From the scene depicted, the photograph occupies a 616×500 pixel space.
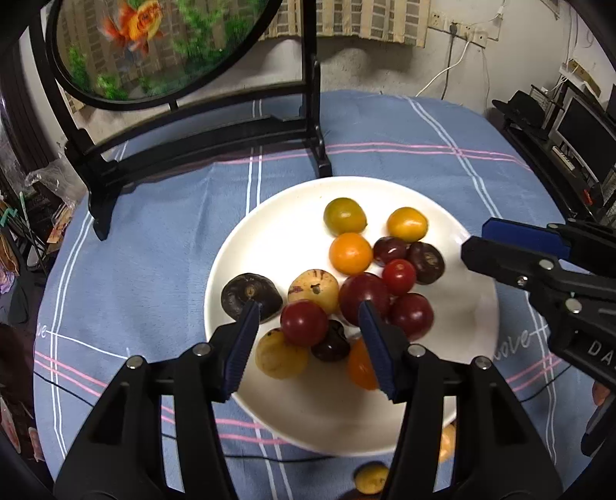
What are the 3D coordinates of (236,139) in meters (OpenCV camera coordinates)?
(-0.094, -0.140, 0.284)

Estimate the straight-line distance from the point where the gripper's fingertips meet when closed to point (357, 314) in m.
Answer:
0.05

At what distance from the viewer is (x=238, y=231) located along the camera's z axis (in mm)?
211

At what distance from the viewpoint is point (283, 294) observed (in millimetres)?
202

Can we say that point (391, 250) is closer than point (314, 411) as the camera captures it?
No

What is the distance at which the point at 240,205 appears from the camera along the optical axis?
26.9 cm

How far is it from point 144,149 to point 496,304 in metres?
0.46

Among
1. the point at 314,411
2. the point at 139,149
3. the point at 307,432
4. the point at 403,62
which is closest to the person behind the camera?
the point at 307,432

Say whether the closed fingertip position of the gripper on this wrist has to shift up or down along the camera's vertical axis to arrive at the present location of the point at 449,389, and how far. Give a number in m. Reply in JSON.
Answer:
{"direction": "down", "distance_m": 0.017}

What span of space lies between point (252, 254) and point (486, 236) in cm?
18.9

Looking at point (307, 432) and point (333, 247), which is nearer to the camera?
point (307, 432)

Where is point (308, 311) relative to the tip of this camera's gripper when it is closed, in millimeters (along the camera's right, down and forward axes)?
(1, 9, 19)

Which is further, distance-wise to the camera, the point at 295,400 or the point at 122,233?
the point at 122,233

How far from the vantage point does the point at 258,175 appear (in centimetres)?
29.9

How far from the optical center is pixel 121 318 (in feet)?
0.62

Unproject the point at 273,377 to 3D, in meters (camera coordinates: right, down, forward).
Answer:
(-0.024, 0.095, 0.148)

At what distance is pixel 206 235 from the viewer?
9.48 inches

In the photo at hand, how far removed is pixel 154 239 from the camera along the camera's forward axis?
0.24 meters

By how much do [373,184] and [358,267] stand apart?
0.332 feet

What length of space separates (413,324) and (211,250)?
0.20m

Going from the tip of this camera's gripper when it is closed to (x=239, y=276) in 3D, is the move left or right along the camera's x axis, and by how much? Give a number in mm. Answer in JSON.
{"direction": "left", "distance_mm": 56}

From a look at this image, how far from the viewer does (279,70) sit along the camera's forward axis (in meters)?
0.72

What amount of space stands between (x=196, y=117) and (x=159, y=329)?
0.40m

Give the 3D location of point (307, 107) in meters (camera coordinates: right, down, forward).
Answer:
(-0.001, -0.170, 0.261)

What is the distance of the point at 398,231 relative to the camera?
0.680ft

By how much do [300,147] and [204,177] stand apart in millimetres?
145

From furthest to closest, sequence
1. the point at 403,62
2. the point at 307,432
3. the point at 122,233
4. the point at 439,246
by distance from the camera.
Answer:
1. the point at 403,62
2. the point at 122,233
3. the point at 439,246
4. the point at 307,432
